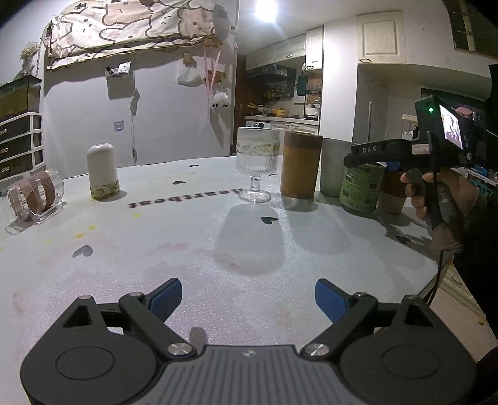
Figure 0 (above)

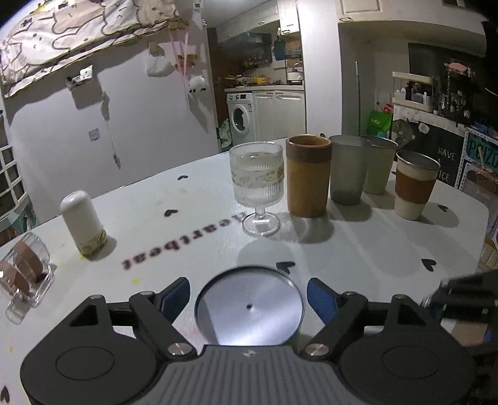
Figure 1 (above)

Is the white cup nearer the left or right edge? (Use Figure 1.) Left.
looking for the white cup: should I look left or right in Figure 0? Right.
